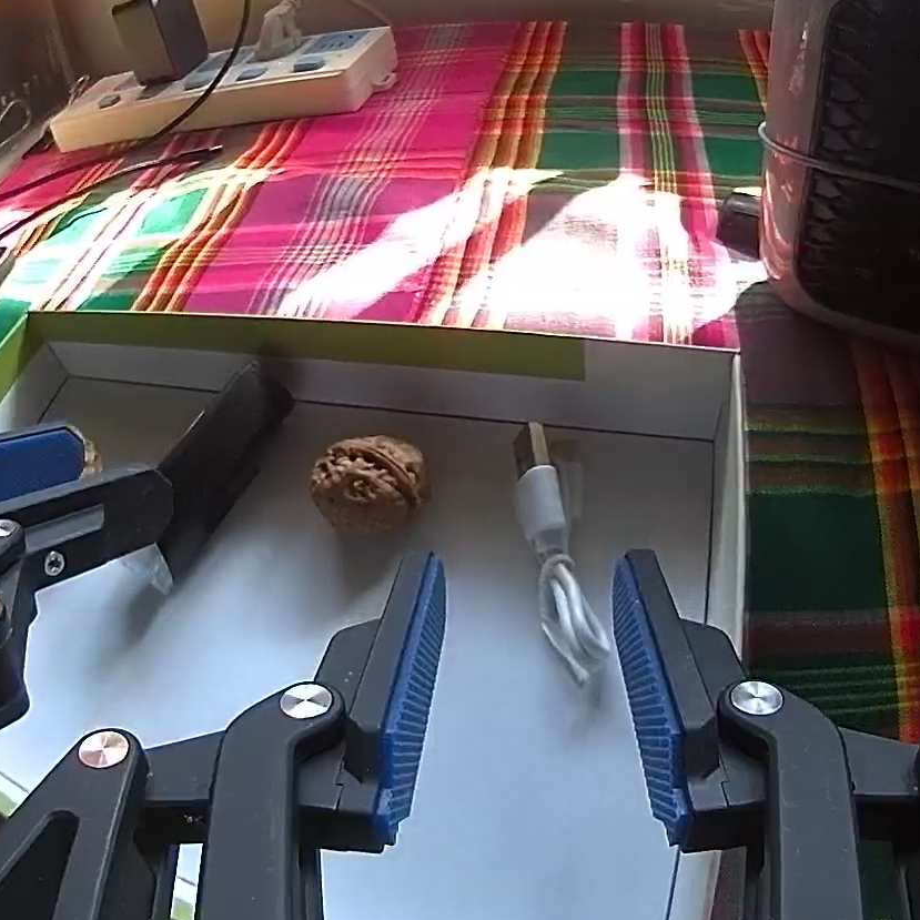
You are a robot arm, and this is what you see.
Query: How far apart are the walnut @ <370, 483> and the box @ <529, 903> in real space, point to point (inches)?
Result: 4.0 in.
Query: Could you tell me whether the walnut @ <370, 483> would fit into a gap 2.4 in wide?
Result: Yes.
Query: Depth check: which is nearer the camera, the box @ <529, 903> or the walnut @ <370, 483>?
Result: The box.
